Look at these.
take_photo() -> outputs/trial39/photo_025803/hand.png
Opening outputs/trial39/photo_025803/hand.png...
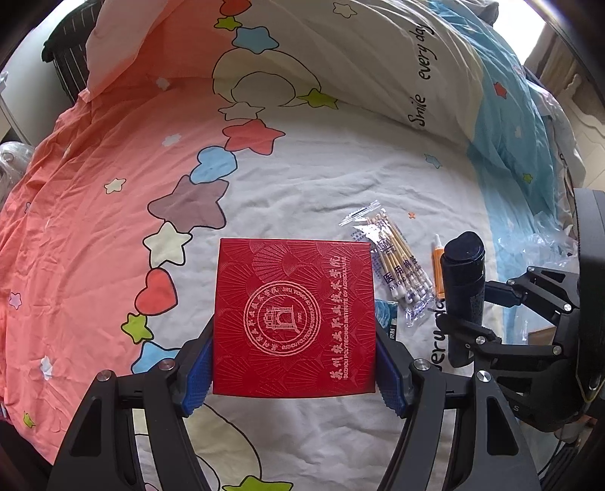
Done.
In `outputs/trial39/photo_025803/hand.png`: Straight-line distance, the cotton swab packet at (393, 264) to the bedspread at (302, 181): 0.13 metres.
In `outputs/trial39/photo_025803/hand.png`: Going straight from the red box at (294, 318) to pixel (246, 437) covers 0.15 metres.
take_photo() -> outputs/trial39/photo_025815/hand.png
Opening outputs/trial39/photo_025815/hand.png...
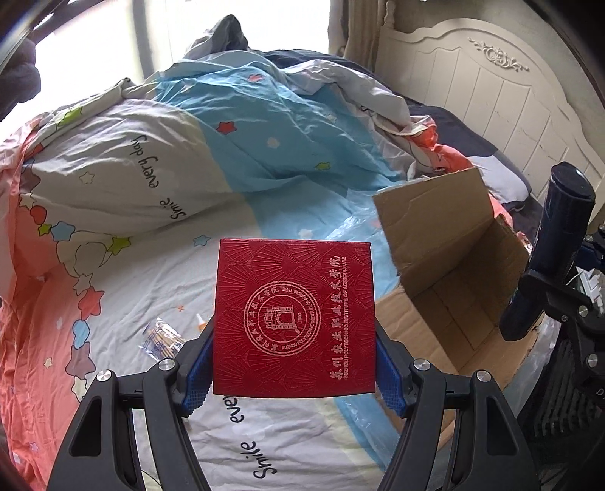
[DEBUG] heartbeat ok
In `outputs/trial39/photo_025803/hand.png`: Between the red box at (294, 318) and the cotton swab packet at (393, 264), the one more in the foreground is the red box.
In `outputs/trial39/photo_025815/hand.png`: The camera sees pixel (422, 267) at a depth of 0.23 metres.
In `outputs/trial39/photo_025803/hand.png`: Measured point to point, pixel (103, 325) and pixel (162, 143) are 0.24 metres apart.
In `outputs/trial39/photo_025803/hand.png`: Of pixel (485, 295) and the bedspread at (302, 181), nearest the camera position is pixel (485, 295).
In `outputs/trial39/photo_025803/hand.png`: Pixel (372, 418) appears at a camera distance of 0.17 metres.
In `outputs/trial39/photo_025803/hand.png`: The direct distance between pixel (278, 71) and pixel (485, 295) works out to 0.41 metres.
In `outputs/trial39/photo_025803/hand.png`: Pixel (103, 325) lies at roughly 0.17 metres from the camera.
